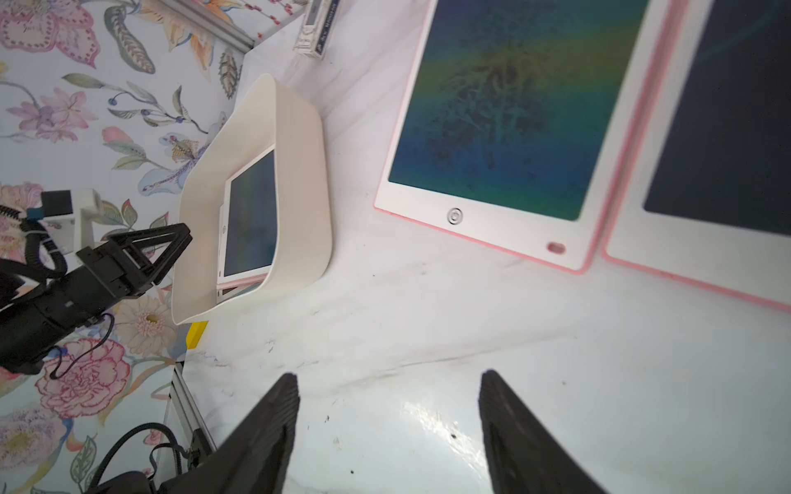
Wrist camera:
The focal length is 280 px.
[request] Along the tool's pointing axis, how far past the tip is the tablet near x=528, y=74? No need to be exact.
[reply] Approx. 170 millimeters.
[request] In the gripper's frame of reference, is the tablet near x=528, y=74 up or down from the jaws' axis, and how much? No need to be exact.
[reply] 97 millimeters up.
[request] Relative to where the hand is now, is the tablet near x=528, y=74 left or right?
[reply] Right.
